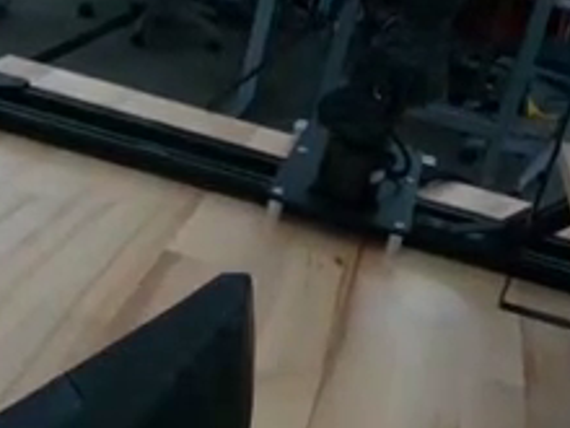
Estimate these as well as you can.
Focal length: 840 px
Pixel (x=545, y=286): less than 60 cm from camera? no
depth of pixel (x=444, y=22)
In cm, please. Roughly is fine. 66 cm.
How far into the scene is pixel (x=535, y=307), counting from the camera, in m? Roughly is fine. It's about 0.74 m away.
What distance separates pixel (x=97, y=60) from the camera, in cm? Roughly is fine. It's roughly 349 cm from the lens.
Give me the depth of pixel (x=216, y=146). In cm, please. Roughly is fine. Maybe 88 cm.
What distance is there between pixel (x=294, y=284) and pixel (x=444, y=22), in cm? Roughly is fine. Somewhere around 24 cm.
